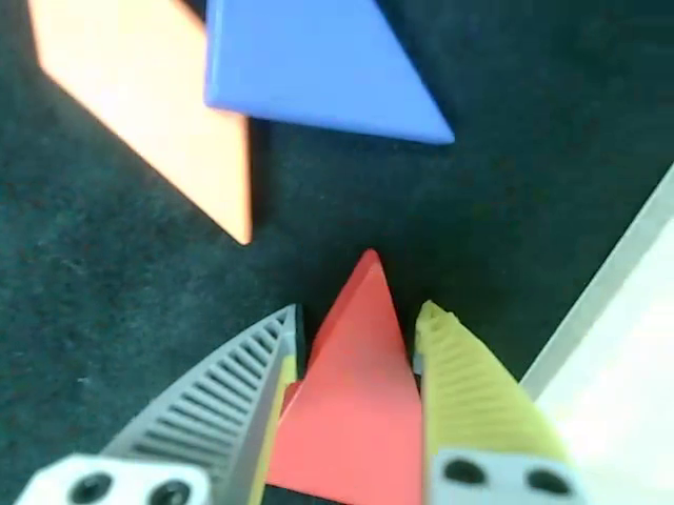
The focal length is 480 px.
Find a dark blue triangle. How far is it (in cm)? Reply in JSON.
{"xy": [323, 63], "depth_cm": 8.5}
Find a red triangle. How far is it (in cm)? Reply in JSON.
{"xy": [348, 446], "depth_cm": 13.0}
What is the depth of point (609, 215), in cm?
10.7
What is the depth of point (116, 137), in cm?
10.0
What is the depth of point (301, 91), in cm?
8.6
